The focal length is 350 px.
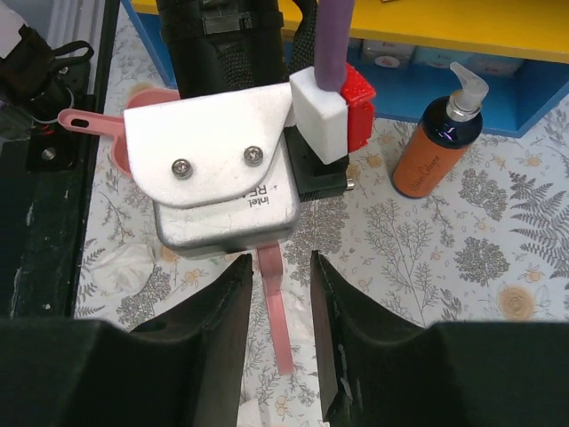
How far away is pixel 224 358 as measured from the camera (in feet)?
0.25

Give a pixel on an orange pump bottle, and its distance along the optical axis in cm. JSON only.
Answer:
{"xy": [442, 147], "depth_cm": 33.2}

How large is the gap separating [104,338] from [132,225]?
0.46 m

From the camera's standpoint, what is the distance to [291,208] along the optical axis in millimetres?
99

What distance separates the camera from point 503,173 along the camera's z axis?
0.45 m

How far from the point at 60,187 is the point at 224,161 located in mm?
483

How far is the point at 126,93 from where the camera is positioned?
524 mm

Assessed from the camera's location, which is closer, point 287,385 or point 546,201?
point 287,385

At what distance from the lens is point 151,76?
53.3 cm

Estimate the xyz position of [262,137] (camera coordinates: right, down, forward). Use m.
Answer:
(-0.006, -0.023, 0.099)

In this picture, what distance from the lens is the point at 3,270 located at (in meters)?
0.44

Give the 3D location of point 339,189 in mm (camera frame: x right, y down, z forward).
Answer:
(16, -8, 105)

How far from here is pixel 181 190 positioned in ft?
0.31

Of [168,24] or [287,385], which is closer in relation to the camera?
[168,24]

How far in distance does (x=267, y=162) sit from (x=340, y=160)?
21mm

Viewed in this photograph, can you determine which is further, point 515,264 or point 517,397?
point 515,264

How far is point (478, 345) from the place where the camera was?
0.03 metres

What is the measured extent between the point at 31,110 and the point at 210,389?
21.69 inches
